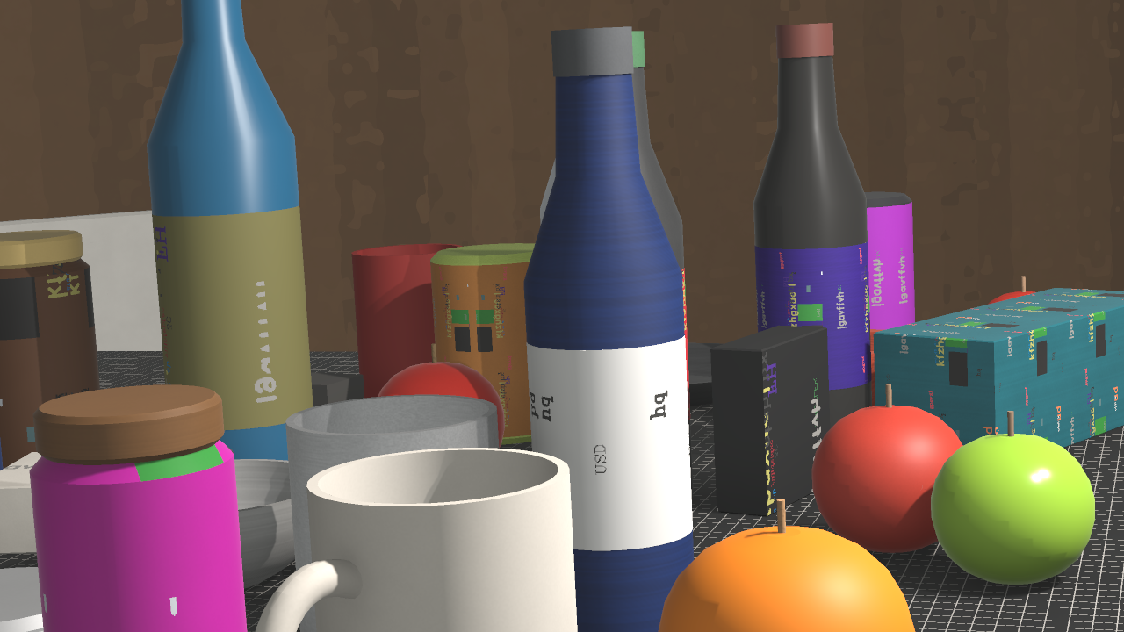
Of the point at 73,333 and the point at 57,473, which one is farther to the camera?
the point at 73,333

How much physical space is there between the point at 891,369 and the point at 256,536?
14.67 inches

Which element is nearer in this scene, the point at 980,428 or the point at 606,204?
the point at 606,204

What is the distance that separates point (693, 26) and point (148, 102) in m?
1.214

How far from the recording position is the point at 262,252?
97.7 cm

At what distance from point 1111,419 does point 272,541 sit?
499mm

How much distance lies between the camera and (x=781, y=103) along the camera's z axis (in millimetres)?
1015

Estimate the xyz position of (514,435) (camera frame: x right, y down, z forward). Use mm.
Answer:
(-28, 69, 1107)

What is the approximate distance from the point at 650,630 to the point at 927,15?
3.947 metres

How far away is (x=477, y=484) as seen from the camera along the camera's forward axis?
568mm

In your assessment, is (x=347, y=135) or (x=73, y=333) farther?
(x=347, y=135)

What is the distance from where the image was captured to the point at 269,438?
98.9 cm

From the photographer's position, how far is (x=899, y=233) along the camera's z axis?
1.211 meters

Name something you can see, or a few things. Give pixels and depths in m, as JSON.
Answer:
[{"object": "bottle", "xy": [814, 219], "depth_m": 1.000}]

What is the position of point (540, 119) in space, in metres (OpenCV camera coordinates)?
(-0.046, -0.423, 4.146)

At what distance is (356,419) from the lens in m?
0.770

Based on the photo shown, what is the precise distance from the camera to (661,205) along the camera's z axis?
924mm

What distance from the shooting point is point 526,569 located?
0.511 meters
